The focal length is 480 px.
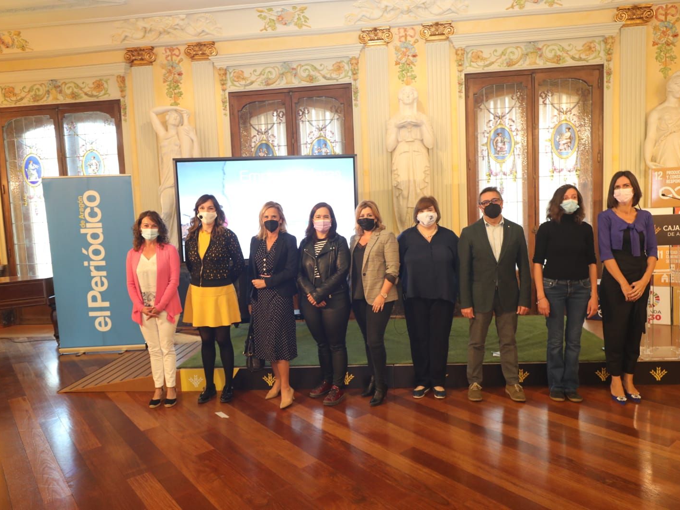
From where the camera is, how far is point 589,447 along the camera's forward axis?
2.72 m

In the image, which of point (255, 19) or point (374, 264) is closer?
point (374, 264)

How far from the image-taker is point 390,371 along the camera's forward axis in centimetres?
379

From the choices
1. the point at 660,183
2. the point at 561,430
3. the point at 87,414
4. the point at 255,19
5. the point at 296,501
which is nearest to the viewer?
the point at 296,501

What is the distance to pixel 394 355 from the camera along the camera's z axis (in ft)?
13.3

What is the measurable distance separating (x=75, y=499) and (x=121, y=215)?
2934 millimetres

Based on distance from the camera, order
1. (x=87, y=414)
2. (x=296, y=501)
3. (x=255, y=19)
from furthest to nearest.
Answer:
(x=255, y=19) > (x=87, y=414) > (x=296, y=501)

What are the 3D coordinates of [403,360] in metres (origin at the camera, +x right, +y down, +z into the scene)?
(0.51, 0.84, 3.88)

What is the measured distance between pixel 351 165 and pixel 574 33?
2.96m

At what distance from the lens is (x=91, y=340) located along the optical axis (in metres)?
4.89

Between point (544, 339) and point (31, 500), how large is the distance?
3.88 metres

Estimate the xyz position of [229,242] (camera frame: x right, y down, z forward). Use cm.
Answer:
(-80, -9, 351)

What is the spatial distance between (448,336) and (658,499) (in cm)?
154

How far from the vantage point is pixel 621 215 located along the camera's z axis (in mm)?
3277

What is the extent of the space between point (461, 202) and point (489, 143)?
784 mm

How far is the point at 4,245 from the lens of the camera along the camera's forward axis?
650cm

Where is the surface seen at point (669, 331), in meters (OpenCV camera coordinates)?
(3.13, 0.73, 4.64)

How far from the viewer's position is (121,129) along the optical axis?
616cm

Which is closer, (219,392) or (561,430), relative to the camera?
(561,430)

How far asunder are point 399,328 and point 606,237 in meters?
2.34

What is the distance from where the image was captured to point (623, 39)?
5481 millimetres

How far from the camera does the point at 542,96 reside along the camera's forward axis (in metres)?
5.73

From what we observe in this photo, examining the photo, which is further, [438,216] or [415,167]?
[415,167]
